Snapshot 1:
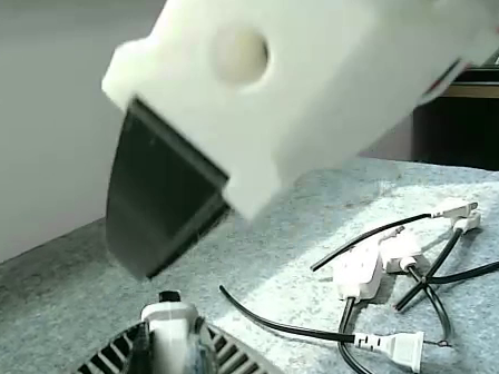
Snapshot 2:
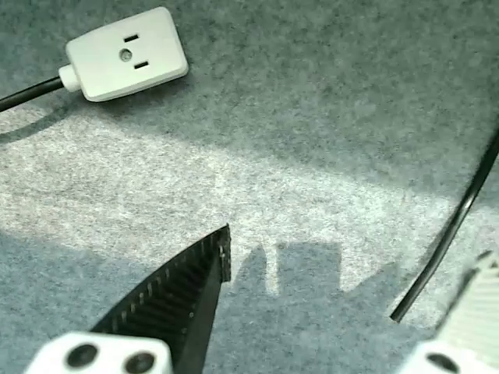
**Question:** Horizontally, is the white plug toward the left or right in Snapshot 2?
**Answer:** left

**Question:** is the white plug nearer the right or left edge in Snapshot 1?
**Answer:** right

